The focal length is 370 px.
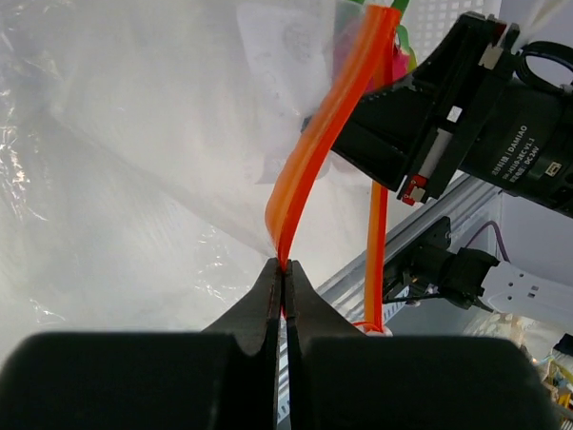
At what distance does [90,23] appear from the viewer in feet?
0.930

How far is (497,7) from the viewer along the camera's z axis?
0.417 meters

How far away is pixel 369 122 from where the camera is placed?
22.8cm

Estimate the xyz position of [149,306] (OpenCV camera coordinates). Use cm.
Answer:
(-14.0, 9.4, 37.9)

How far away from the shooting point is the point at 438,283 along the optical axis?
0.599 m

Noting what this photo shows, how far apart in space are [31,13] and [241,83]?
6.83 inches

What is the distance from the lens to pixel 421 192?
0.696 ft

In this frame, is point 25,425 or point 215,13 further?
point 215,13

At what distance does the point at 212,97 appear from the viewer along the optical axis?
1.174 feet

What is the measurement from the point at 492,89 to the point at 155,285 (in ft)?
1.098

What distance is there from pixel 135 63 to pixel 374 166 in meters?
0.218

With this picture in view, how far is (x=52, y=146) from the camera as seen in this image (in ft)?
0.955

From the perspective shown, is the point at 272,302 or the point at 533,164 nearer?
the point at 272,302

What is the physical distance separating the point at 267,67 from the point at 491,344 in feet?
1.279

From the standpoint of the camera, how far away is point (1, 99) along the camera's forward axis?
0.869 ft

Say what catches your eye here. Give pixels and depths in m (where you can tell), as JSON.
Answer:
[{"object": "zipper", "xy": [318, 147]}, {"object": "zip-top bag", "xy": [128, 147], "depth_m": 0.324}]

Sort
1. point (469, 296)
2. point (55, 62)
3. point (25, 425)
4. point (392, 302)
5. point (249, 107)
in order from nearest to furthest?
point (25, 425)
point (55, 62)
point (249, 107)
point (469, 296)
point (392, 302)

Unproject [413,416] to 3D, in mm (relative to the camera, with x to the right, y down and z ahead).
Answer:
(10, 16, 29)
